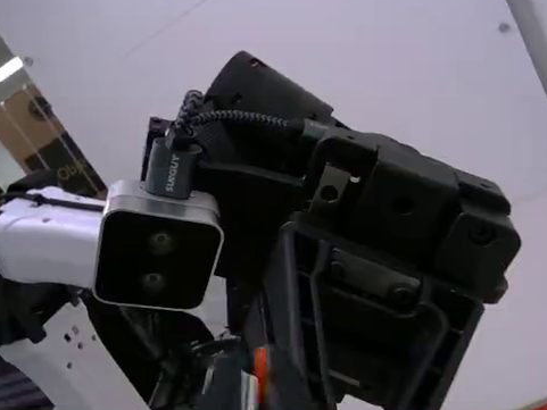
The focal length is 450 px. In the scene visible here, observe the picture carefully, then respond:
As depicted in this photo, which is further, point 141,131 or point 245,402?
point 141,131

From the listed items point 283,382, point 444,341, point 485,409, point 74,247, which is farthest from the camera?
point 485,409

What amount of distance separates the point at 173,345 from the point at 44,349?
1924 mm

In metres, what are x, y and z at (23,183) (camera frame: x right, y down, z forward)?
(-0.199, -0.017, 0.343)

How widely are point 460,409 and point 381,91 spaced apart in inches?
20.05

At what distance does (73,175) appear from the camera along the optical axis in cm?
270.7

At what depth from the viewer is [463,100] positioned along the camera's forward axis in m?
0.795

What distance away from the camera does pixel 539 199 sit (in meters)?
0.827

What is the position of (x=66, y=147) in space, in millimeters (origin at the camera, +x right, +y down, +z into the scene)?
(-1263, -354, 2656)

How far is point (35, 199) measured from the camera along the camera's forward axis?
323 millimetres

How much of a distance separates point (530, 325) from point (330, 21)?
54.8cm

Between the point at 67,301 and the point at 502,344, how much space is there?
0.529 m

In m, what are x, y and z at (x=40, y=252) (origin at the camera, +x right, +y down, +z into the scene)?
(-0.162, 0.033, 0.301)

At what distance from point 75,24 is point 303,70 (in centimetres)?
40.0

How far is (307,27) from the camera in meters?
0.756

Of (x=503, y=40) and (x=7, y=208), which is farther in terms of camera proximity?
(x=503, y=40)

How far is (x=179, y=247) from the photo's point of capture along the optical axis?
0.155 m

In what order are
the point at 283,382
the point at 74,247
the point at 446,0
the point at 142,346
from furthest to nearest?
the point at 142,346 > the point at 446,0 > the point at 74,247 > the point at 283,382

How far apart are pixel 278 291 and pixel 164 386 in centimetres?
230.3

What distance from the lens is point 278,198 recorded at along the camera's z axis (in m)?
0.167

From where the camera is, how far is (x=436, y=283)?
0.450ft

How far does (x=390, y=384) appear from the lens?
13.9 cm

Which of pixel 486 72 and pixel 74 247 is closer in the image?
pixel 74 247
